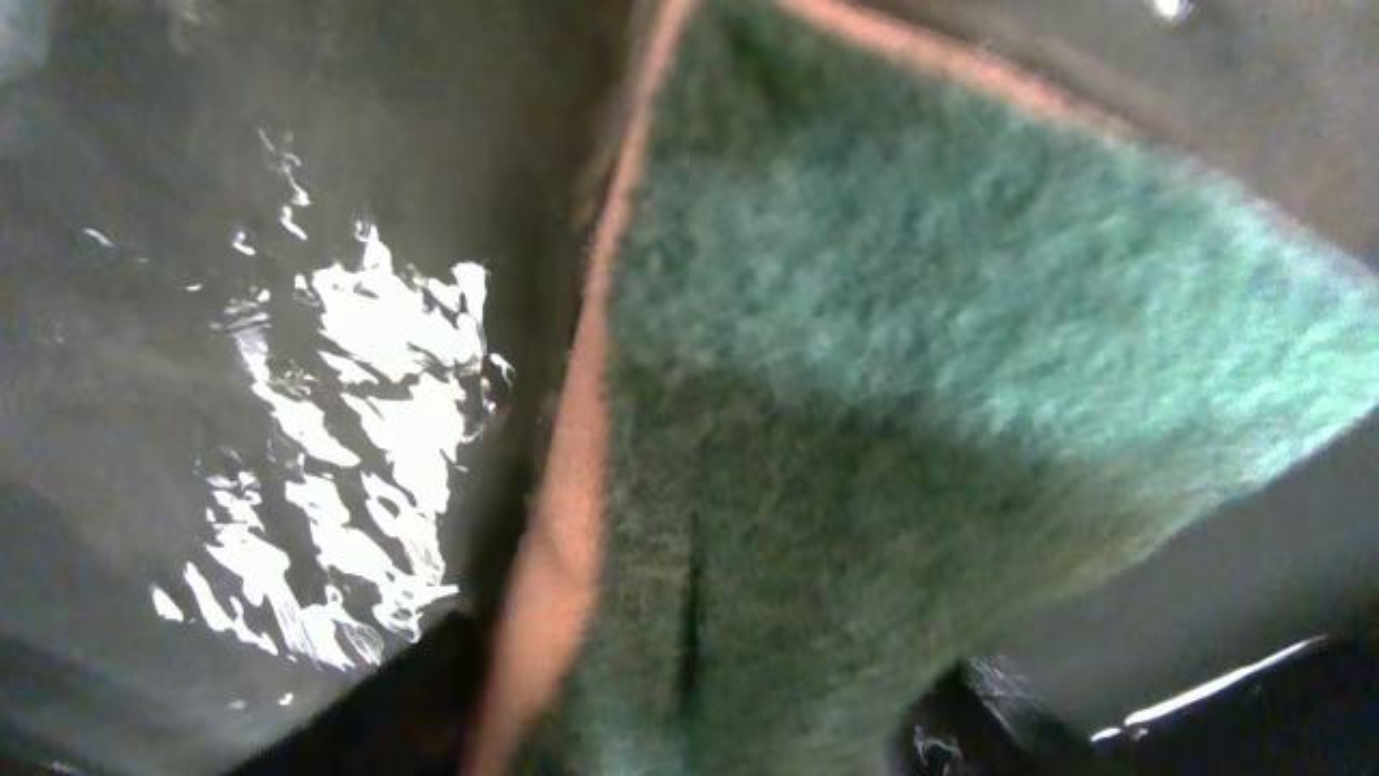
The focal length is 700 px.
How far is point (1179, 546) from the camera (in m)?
0.086
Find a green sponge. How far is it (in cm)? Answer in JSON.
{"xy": [983, 345], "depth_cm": 7.3}
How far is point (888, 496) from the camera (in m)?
0.079
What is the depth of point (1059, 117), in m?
0.062
